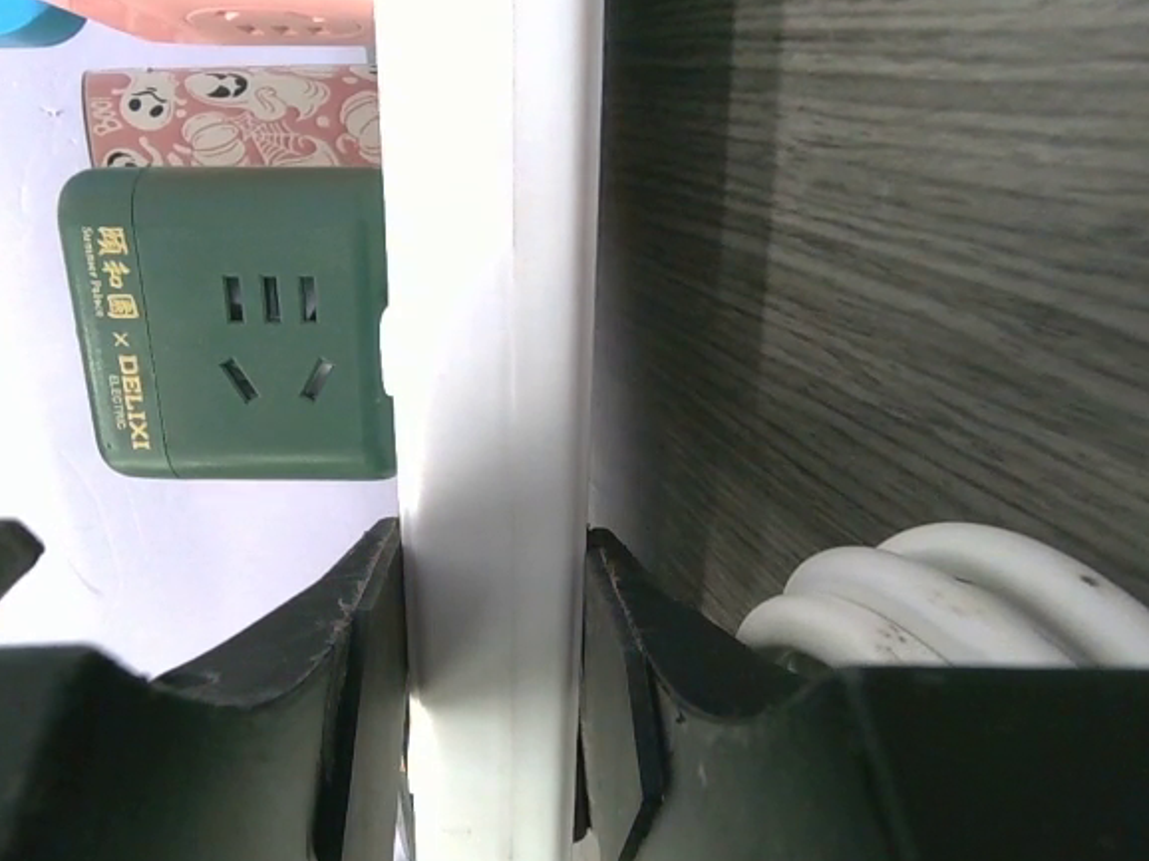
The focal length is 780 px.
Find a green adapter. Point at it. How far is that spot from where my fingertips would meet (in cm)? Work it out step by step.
Where the fingertips would meet: at (501, 538), depth ~ 14.9 cm
Green adapter: at (231, 295), depth ~ 14.3 cm
Forward = object depth - fingertip depth = 14.3 - 14.9 = -0.6 cm
Right of the fingertips ~ -5.0 cm
Down from the fingertips ~ -4.5 cm
Straight-line distance = sqrt(forward**2 + right**2 + down**2) = sqrt((-0.6)**2 + (-5.0)**2 + (-4.5)**2) = 6.8 cm
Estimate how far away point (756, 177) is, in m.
0.121
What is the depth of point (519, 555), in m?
0.120
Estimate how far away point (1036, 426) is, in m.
0.083
